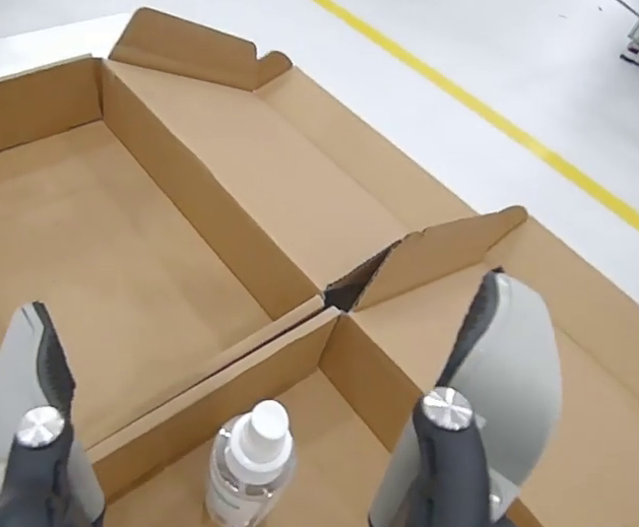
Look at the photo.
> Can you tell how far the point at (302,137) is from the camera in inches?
20.9 inches
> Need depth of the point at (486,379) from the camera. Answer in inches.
3.7 inches
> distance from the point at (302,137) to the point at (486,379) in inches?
18.4 inches
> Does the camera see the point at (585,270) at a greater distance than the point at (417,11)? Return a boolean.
false
